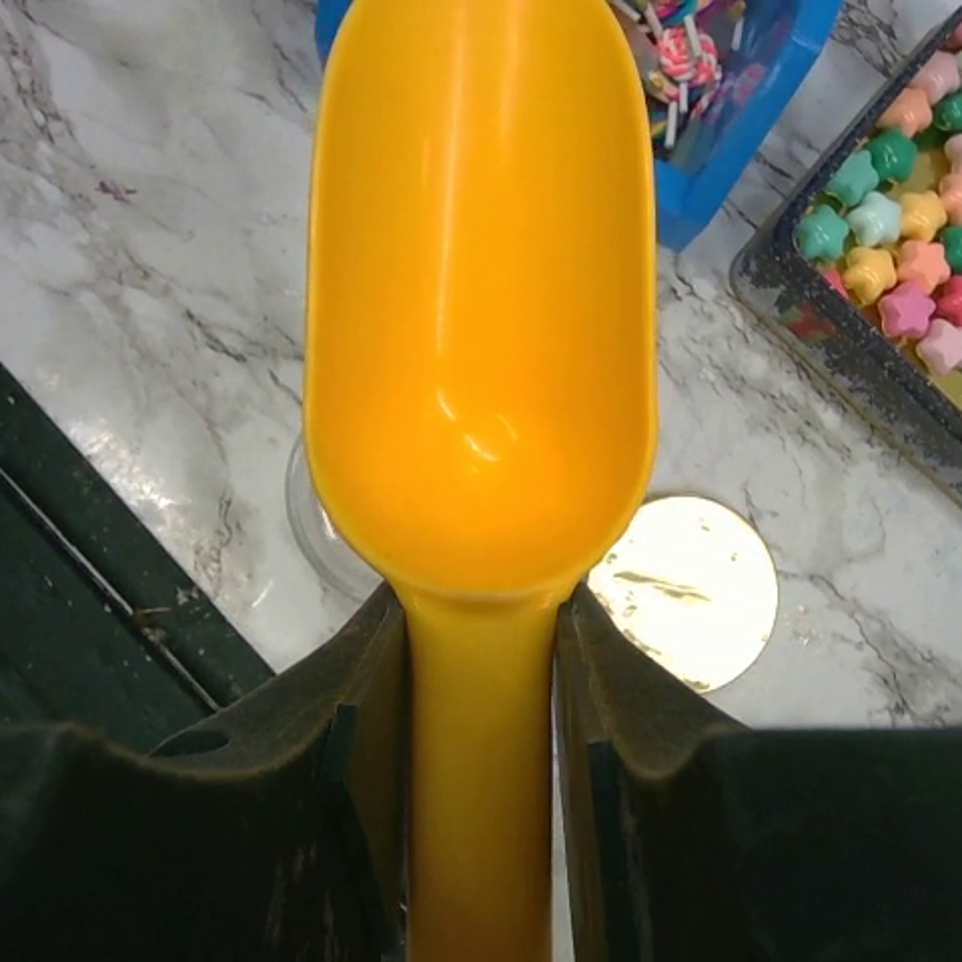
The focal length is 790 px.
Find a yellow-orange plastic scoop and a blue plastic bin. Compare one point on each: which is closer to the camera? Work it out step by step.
Yellow-orange plastic scoop: pixel (479, 399), depth ≈ 14.1 cm
Blue plastic bin: pixel (786, 31), depth ≈ 25.0 cm
Depths: 14.1 < 25.0
Closer: yellow-orange plastic scoop
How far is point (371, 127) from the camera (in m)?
0.14
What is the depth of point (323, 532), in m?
0.32
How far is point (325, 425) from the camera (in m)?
0.13
